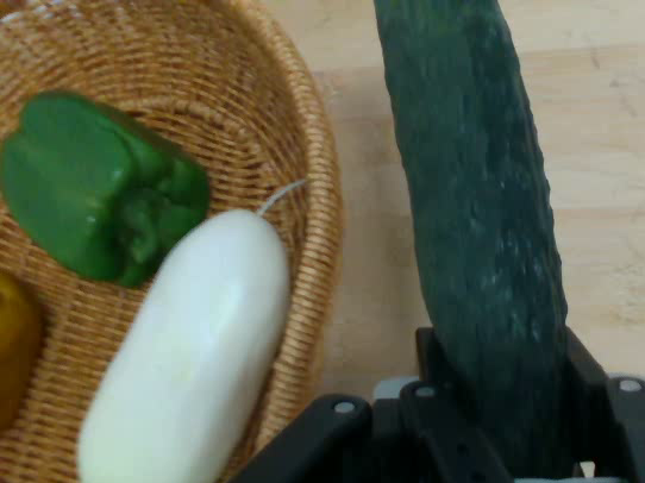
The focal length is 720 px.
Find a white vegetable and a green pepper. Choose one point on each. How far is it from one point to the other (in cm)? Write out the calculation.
White vegetable: pixel (192, 369), depth ~ 28.1 cm
Green pepper: pixel (102, 183), depth ~ 29.4 cm
Offset in the image plane ~ 8.4 cm
Depth offset = 29.4 - 28.1 = 1.3 cm
Distance = sqrt(offset in the image plane**2 + depth offset**2) = sqrt(8.4**2 + 1.3**2) = 8.5 cm
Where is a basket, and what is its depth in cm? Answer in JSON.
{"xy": [314, 204], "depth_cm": 27.2}
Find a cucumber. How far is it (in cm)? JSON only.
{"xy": [476, 226], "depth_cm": 16.2}
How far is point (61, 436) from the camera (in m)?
0.341
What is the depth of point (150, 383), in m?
0.281
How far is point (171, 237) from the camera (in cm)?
32.4
